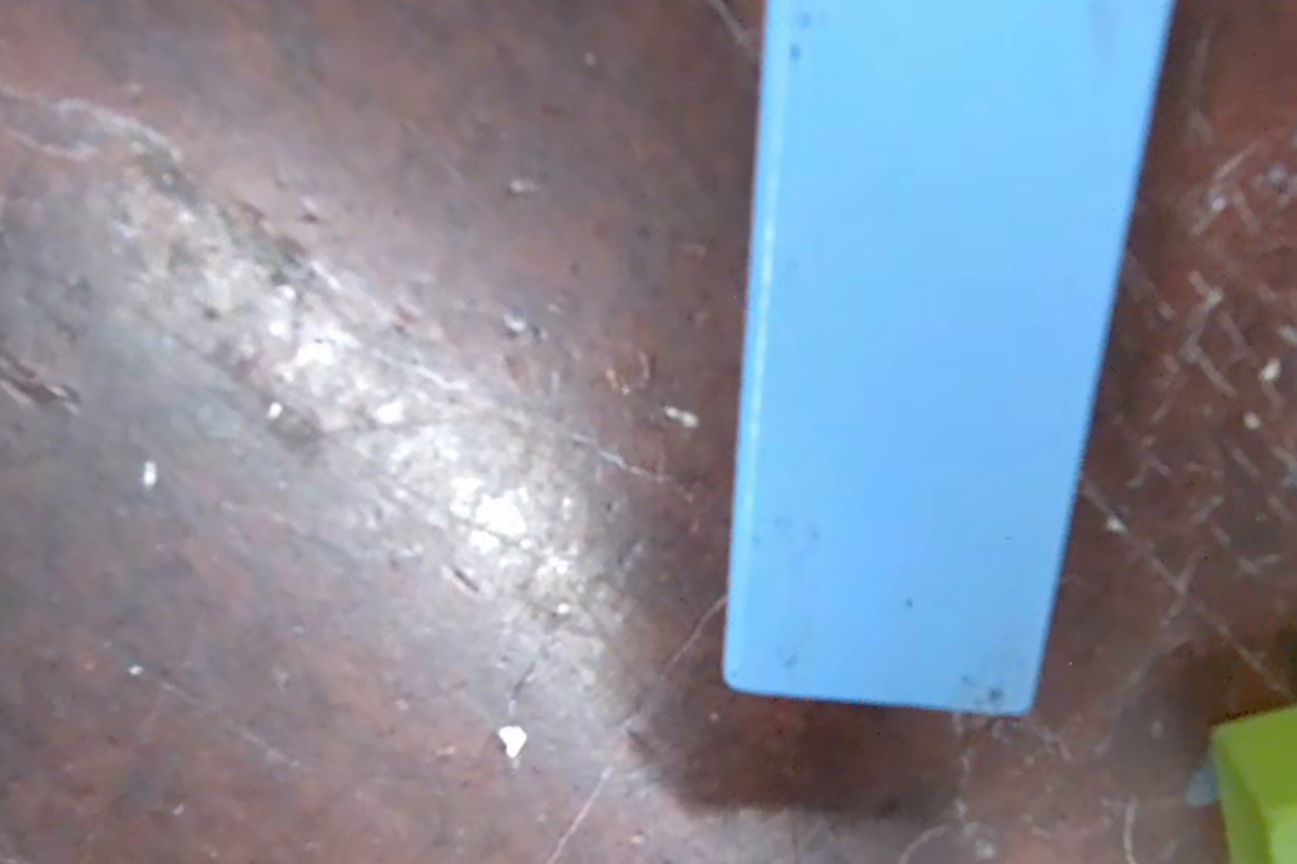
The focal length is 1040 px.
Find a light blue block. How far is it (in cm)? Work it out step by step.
Position in the image: (963, 30)
Endpoints: (751, 290), (1108, 320)
Apparent size = sqrt((1108 - 751)^2 + (320 - 290)^2) = 358 px
Actual size ≈ 2.8 cm
Distance from the camera = focal length * actual size / apparent size = 1040 * 2.8 / 358 = 8.1 cm
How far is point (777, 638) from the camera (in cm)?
9.4
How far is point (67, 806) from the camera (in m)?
0.120
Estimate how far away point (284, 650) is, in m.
0.112
